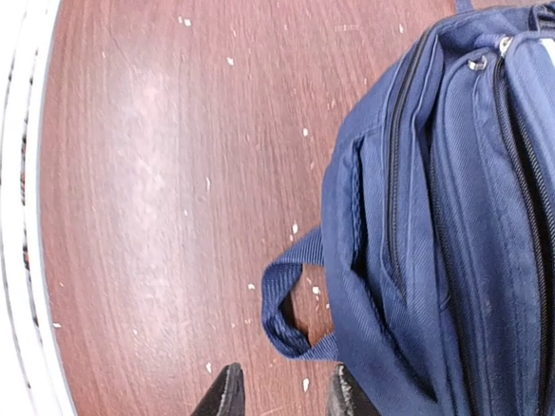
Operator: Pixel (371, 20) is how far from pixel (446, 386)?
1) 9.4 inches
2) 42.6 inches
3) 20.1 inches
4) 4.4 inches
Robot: 1
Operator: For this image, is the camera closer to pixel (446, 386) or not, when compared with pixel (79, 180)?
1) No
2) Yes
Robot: 2
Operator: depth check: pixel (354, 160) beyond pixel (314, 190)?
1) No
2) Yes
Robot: 1
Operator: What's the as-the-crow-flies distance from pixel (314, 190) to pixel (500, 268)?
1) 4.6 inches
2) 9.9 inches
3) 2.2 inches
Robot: 1
